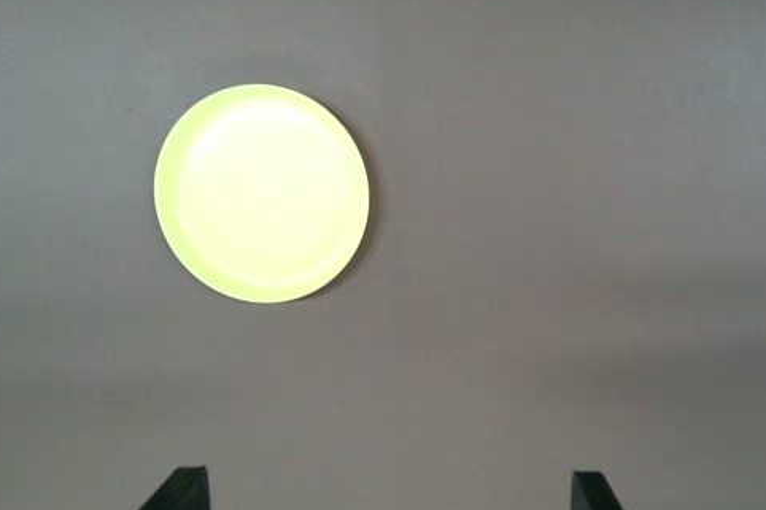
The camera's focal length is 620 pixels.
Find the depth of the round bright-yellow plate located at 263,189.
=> 52.7 centimeters
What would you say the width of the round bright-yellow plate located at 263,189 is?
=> 18.3 centimeters
